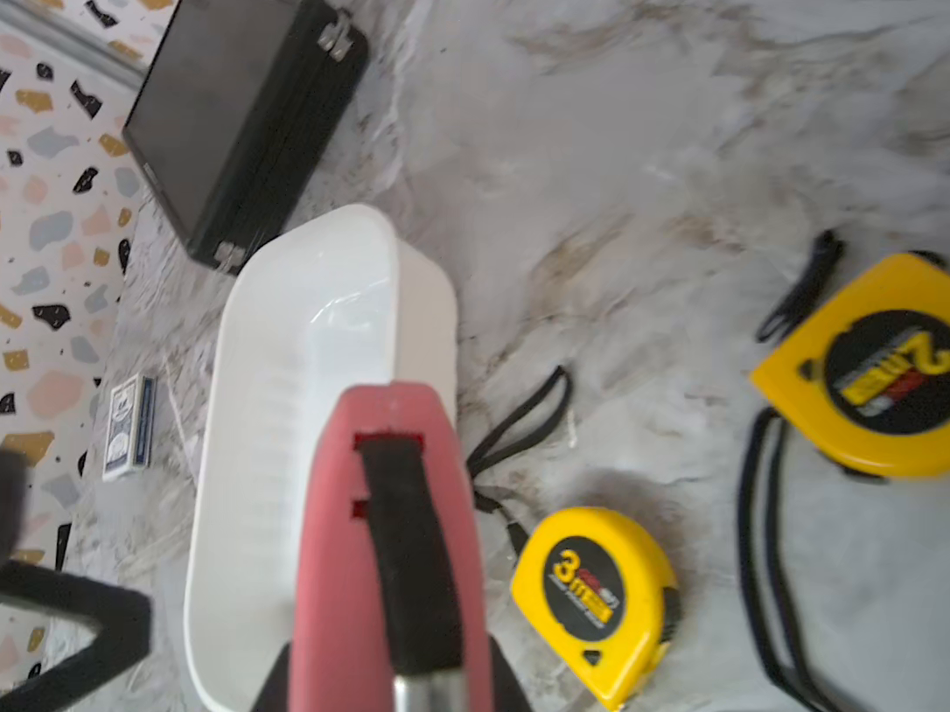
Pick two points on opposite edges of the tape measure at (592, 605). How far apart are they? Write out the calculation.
Real size ≈ 5.5 cm
Opposite edges: (549, 644), (659, 546)
Size in the image = sqrt((659 - 549)^2 + (644 - 546)^2) = 147 px
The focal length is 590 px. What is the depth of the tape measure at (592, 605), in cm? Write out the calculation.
Depth = focal length * real size / size in the image = 590 * 5.5 / 147 = 22.1 cm
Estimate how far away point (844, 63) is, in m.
0.222
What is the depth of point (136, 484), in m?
0.577
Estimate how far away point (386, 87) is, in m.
0.429
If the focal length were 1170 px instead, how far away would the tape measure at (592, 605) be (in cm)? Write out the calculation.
Depth = focal length * real size / size in the image = 1170 * 5.5 / 147 = 43.8 cm
